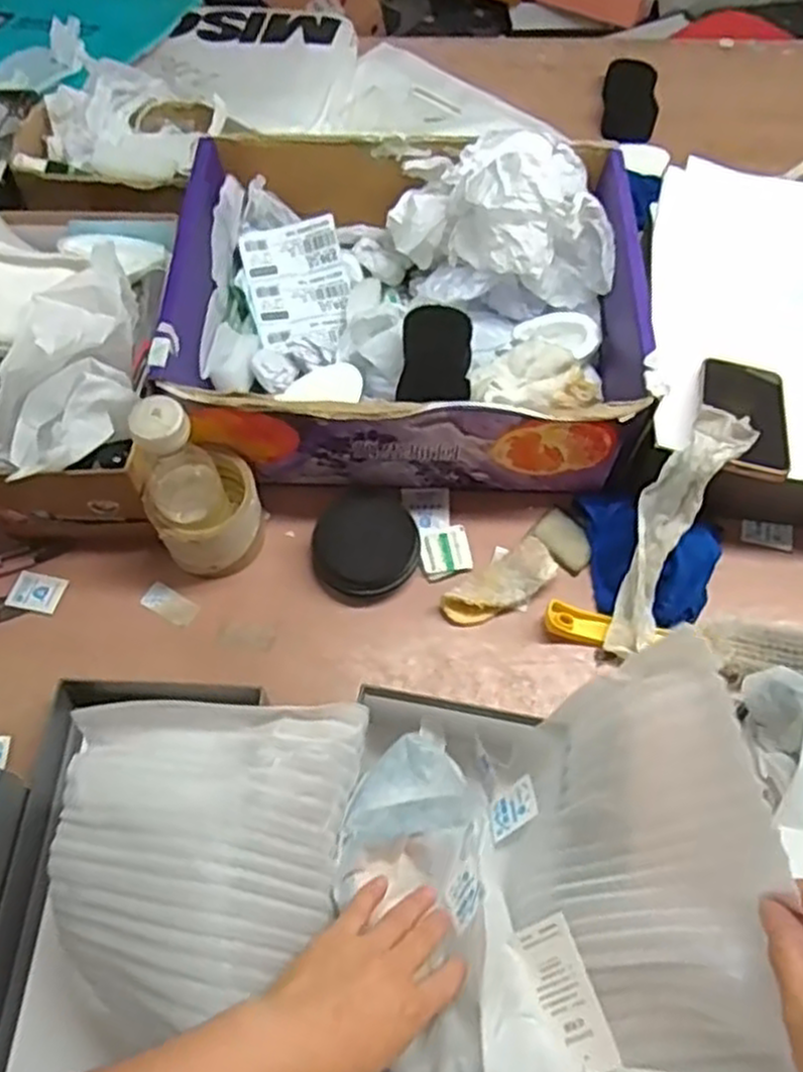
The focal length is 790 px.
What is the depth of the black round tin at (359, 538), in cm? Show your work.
Endpoints: (367, 487), (367, 603)
True size ≈ 10.1 cm
Size in the image = 603 - 487 = 116 px
Distance = focal length × true size / size in the image = 790 × 10.1 / 116 = 68.8 cm
